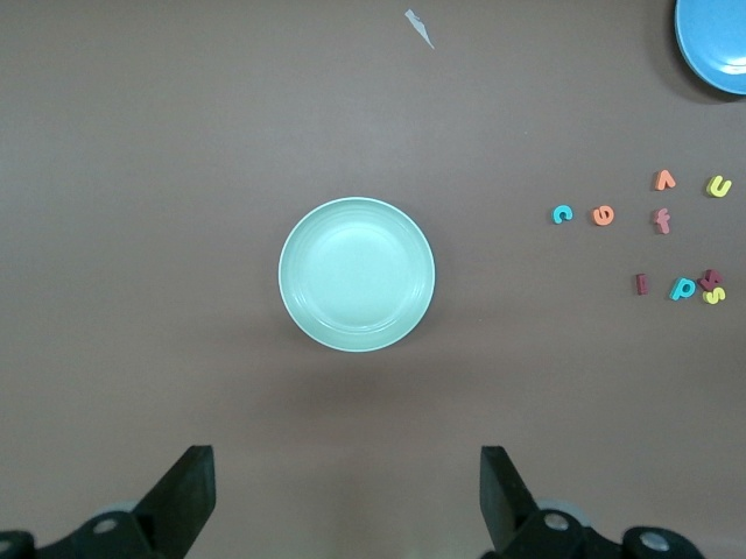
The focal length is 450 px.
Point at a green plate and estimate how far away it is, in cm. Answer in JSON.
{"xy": [356, 259], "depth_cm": 58.6}
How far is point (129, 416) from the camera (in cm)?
61.9
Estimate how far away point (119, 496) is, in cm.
63.7
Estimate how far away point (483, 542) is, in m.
0.66
